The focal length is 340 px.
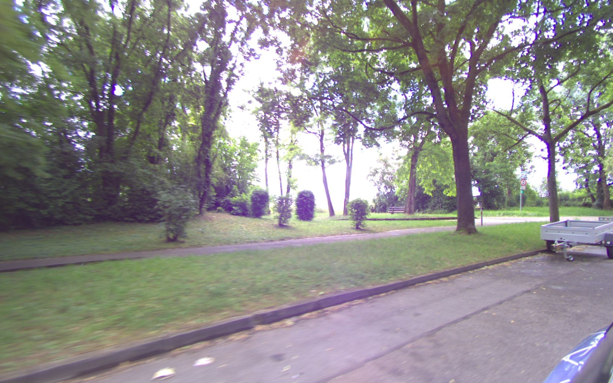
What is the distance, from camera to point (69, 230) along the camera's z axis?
37.3 feet

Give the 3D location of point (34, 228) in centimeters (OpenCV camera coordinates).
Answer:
(-889, 117, 1093)

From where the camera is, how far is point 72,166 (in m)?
12.8

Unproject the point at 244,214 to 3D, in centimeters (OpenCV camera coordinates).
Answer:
(-360, 126, 1952)

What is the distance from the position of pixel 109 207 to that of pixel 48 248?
15.9 feet

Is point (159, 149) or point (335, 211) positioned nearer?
point (159, 149)

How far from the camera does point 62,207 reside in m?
11.8

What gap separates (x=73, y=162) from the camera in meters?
13.5

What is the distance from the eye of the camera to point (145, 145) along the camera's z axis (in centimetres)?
1456

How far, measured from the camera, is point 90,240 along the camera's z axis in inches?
395

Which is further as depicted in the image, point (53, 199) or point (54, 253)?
point (53, 199)

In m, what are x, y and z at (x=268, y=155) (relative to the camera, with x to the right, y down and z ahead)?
(-4.27, -3.92, 37.78)

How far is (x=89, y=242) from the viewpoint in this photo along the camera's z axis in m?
9.75

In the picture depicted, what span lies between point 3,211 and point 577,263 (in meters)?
15.6

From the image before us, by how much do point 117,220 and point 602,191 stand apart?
46292mm

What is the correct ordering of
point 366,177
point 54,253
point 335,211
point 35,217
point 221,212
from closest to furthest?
point 54,253 → point 35,217 → point 221,212 → point 335,211 → point 366,177

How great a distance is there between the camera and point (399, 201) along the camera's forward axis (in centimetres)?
4789

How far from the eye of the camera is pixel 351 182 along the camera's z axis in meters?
31.0

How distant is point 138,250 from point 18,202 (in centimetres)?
447

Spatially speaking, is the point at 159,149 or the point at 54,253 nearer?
the point at 54,253

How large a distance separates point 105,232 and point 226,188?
1178 cm

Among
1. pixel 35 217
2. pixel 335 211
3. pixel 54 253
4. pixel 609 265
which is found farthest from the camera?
pixel 335 211

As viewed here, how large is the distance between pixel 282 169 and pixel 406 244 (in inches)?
1117
